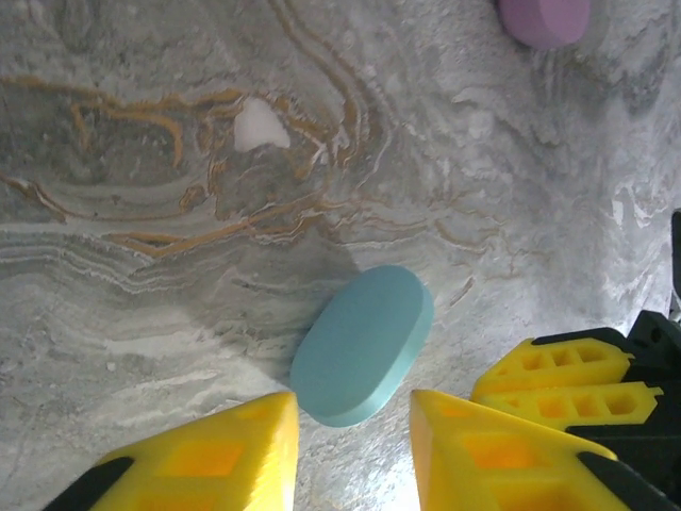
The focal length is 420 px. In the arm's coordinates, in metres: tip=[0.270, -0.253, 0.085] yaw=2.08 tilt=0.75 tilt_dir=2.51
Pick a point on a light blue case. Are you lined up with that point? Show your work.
Light blue case: at (355, 356)
Spot straight below the gripper: (221, 332)
Error right in the picture ≈ 0.028 m
Error up in the picture ≈ -0.004 m
Picture right, in the arm's axes = (cos(yaw), sin(yaw)) = (cos(2.08), sin(2.08)) = (-0.487, 0.873)
Picture up, in the arm's axes = (-sin(yaw), cos(yaw)) = (-0.873, -0.487)
Move = error right × picture right + error up × picture up = 0.028 × (-0.487, 0.873) + (-0.004) × (-0.873, -0.487) = (-0.010, 0.026) m
New position = tip + move = (0.270, -0.253) + (-0.010, 0.026) = (0.260, -0.227) m
Length of the move = √((-0.010)² + 0.026²) = 0.028 m
Lined up (within 0.02 m)? 0.028 ≥ 0.02, so no
